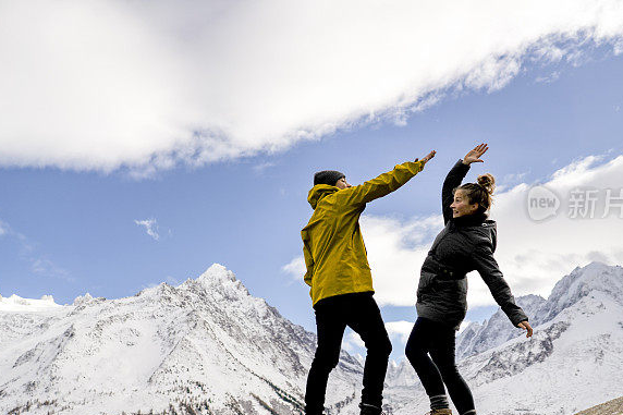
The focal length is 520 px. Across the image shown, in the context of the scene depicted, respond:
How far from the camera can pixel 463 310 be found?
7.28 m

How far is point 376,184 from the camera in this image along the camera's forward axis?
7351mm

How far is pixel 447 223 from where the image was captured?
25.9ft

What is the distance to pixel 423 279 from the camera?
759cm

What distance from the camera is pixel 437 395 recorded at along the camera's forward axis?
22.9 feet

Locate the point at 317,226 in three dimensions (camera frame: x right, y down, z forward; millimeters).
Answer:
(99, 285, 7861)

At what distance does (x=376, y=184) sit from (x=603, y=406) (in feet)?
13.1

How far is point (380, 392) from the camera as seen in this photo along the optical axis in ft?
23.4

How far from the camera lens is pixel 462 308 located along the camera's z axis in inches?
287

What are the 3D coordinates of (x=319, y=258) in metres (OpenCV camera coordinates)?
(0.13, 0.76, 7.64)

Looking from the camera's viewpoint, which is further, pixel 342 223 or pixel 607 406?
pixel 342 223

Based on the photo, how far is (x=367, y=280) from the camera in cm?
730

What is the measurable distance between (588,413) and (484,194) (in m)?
3.07

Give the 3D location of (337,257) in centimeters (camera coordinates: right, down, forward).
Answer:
(37, 72, 738)

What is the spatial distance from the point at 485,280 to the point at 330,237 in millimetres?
2241

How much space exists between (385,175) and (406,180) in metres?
0.32

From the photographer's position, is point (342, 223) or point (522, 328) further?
point (342, 223)

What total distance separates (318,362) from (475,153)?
159 inches

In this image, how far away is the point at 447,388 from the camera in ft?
24.2

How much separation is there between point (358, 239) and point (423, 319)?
1.47 m
